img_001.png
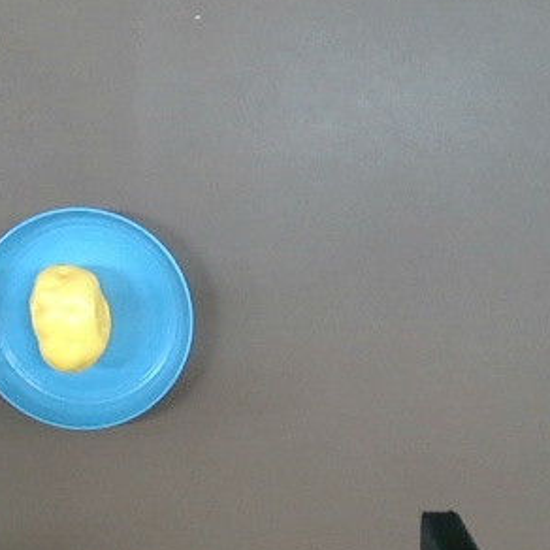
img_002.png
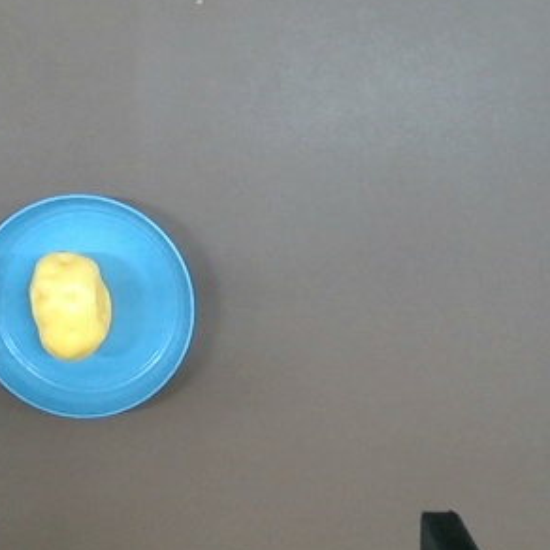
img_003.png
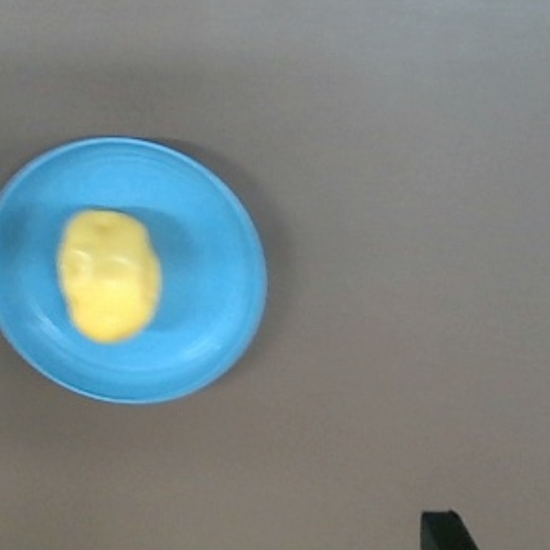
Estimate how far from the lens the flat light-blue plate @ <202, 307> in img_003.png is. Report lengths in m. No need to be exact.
0.53
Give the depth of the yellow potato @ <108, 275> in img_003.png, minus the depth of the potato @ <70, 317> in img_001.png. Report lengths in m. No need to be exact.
-0.13
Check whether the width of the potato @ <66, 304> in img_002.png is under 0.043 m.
no
